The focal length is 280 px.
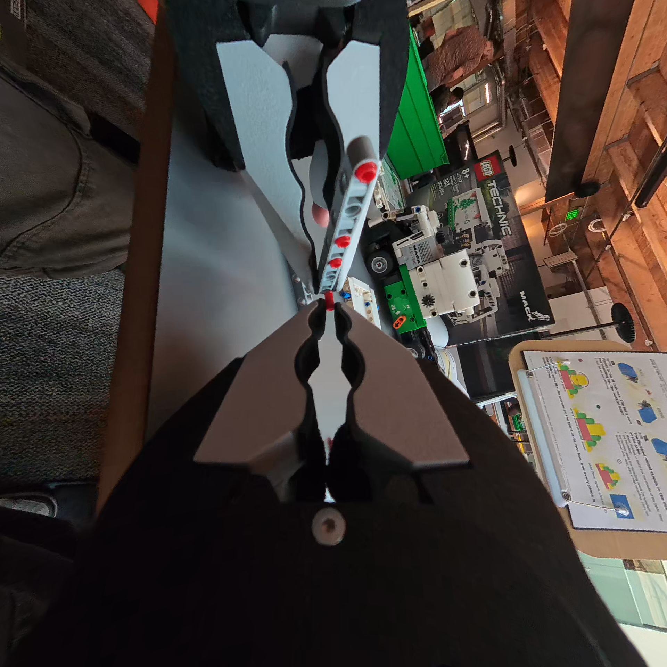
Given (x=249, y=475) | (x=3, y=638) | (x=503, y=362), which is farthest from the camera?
(x=503, y=362)

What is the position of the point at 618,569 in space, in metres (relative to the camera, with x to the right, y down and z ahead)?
(4.096, 3.387, 4.022)

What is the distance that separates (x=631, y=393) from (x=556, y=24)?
7.130 metres

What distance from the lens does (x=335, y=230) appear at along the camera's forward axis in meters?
0.098

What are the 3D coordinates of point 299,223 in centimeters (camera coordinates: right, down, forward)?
(-1.6, -5.1, 13.0)

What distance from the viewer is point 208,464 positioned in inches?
2.51

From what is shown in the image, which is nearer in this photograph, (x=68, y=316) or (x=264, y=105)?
(x=264, y=105)

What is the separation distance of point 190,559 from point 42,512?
76.1cm

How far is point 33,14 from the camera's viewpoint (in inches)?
29.81

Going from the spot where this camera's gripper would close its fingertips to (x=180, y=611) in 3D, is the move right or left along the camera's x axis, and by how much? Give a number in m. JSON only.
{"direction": "left", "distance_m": 0.021}

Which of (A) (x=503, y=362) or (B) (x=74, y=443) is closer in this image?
(B) (x=74, y=443)

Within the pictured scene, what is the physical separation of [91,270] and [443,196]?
641 millimetres

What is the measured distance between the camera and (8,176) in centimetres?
24.5

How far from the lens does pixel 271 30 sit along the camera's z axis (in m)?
0.112

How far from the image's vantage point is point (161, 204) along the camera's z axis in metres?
0.123

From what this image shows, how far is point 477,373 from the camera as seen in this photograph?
1.417 m

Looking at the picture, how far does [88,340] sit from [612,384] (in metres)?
1.123

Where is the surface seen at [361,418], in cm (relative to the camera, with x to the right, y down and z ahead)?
(0.7, 2.3, 7.4)

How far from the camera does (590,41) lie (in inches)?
140.39

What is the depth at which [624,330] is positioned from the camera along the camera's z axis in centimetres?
277.0

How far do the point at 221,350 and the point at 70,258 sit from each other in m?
0.356

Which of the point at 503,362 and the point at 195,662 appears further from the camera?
the point at 503,362

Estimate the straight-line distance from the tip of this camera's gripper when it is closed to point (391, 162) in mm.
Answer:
575

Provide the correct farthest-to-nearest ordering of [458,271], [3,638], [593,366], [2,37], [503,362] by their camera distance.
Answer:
[503,362] → [2,37] → [593,366] → [458,271] → [3,638]

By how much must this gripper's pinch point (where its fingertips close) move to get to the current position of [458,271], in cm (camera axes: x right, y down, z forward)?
(12.4, -4.6, 12.5)

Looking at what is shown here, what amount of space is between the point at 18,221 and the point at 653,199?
6.990 metres

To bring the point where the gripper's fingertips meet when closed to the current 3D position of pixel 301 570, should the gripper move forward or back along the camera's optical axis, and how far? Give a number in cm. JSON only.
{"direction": "back", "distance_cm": 10.8}
